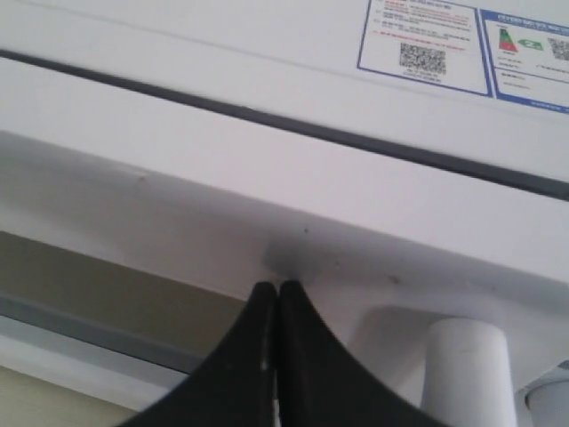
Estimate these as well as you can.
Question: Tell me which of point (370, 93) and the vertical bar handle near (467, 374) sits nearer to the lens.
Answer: Pretty sure it's the vertical bar handle near (467, 374).

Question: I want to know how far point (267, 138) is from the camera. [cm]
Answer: 11.7 cm, roughly.

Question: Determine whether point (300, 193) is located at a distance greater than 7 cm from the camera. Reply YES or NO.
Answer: YES.

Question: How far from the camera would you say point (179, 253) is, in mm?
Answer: Maybe 128 mm.

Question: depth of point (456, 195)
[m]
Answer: The depth is 0.111 m.

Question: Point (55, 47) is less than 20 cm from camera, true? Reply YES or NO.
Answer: YES.

